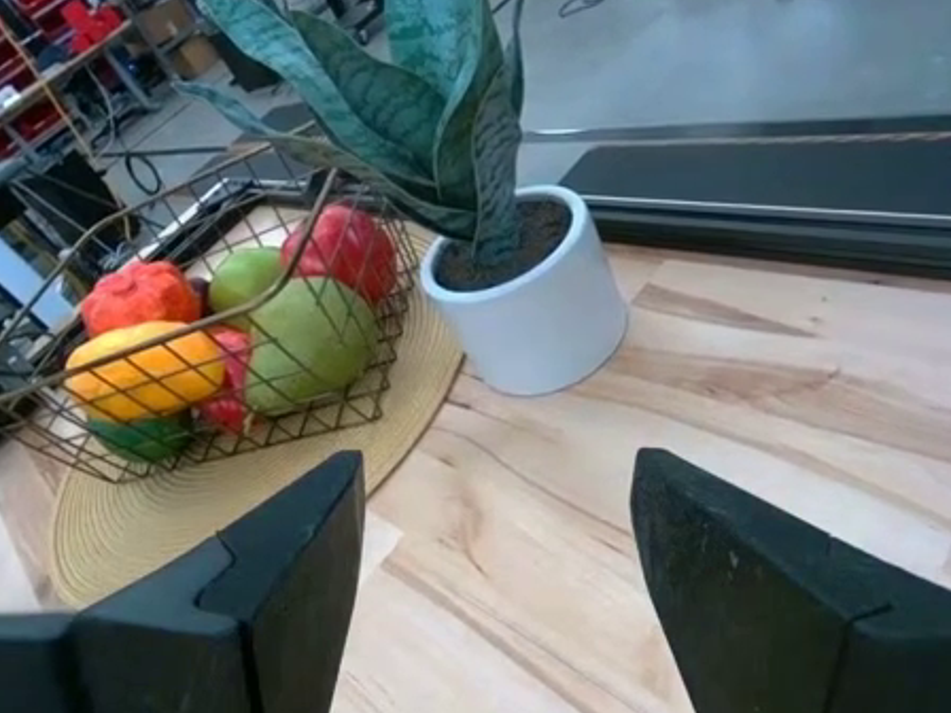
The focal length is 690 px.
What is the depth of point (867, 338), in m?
0.318
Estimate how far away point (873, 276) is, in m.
0.340
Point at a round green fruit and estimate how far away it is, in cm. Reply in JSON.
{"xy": [313, 334], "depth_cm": 42.6}
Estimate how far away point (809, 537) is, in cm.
7.3
